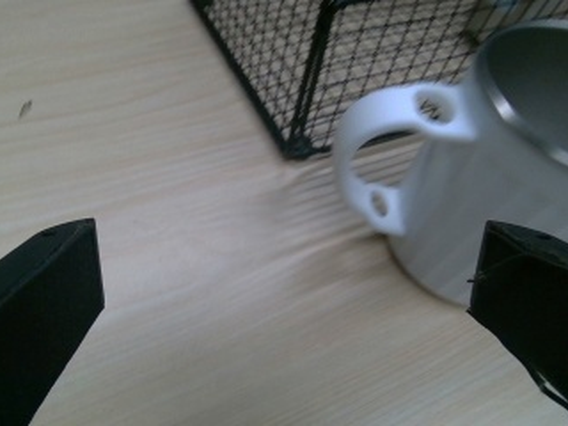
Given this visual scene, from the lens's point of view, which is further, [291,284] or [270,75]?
[270,75]

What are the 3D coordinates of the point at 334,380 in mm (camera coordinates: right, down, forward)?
(22, 73, 170)

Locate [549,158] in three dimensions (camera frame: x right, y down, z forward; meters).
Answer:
(0.082, -0.017, 0.126)

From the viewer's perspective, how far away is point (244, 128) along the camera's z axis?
0.247 meters

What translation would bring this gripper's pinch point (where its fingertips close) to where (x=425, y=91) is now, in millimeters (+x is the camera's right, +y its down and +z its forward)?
(52, -53, 33)

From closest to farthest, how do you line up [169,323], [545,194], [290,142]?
[545,194] → [169,323] → [290,142]

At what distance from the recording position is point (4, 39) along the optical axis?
10.45 inches

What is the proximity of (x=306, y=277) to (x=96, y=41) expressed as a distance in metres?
0.236

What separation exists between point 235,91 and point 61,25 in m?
0.152

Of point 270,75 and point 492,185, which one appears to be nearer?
point 492,185

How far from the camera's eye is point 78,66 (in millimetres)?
260

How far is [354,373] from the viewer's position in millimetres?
173

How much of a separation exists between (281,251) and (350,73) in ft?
0.523

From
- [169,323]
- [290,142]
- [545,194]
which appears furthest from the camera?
[290,142]

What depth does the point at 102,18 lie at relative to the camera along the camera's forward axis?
0.296 m

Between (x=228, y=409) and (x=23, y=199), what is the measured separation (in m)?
0.151

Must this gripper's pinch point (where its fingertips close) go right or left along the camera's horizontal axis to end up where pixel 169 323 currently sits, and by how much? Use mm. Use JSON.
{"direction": "left", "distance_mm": 53}

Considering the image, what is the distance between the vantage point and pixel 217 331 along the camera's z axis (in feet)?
0.571

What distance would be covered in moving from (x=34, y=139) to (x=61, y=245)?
19.3cm

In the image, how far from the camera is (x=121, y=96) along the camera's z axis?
0.814ft

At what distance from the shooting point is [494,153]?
0.136m

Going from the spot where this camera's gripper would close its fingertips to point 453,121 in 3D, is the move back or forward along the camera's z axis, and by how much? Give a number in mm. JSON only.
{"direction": "forward", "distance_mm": 26}

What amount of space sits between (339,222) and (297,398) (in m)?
0.094

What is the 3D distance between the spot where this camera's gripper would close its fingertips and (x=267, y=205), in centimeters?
10.4

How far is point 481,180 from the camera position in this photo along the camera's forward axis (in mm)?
145

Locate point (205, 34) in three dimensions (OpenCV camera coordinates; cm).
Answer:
(-6.3, -14.1, 29.9)

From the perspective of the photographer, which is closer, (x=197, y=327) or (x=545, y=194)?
(x=545, y=194)
